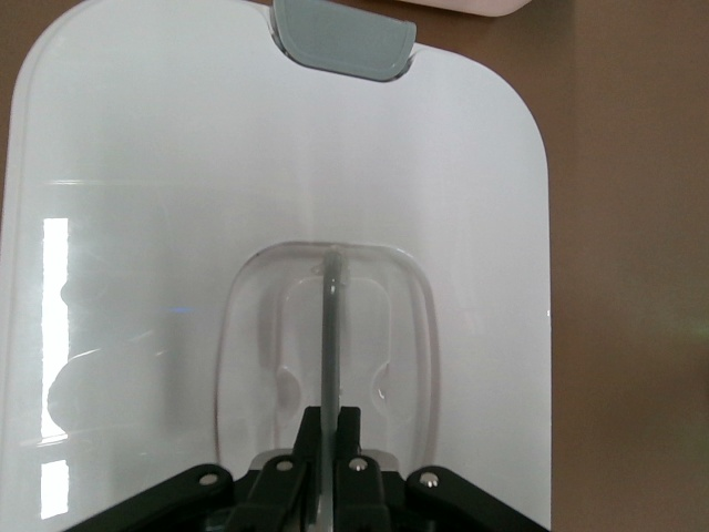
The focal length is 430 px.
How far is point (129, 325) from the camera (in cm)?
20.1
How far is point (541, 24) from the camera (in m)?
0.382
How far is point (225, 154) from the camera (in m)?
0.224
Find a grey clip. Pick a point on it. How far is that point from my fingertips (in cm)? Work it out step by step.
Where the fingertips would meet: at (331, 433), depth ~ 16.4 cm
Grey clip: at (326, 36), depth ~ 23.8 cm
Forward = object depth - fingertip depth = 23.8 - 16.4 = 7.4 cm
Right of the fingertips ~ -0.7 cm
Down from the fingertips ~ -19.3 cm
Total distance = sqrt(forward**2 + right**2 + down**2) = sqrt(7.4**2 + (-0.7)**2 + (-19.3)**2) = 20.7 cm
